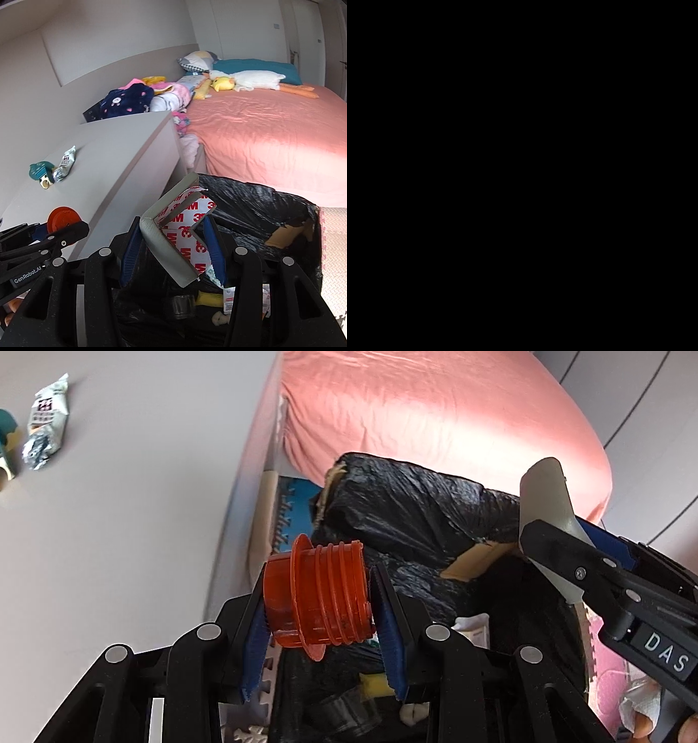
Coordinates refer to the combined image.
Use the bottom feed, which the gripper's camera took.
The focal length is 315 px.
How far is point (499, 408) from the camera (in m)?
0.962
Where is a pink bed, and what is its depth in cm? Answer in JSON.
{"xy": [426, 399], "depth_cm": 89.3}
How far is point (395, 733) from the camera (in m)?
0.347
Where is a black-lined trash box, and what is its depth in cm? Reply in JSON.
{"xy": [426, 505], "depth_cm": 40.0}
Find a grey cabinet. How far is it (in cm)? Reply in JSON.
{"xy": [121, 485], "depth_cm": 20.1}
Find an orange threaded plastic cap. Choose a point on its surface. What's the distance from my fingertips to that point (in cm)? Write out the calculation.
Where the fingertips would meet: at (325, 585), depth ≈ 13.1 cm
Orange threaded plastic cap: at (317, 596), depth ≈ 9.6 cm
Forward = object depth - fingertip depth = 9.6 - 13.1 = -3.5 cm
Right of the fingertips ≈ -0.2 cm
Down from the fingertips ≈ -0.5 cm
Straight-line distance = √(forward² + right² + down²) = √((-3.5)² + (-0.2)² + (-0.5)²) = 3.5 cm
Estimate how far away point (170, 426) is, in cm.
24.6
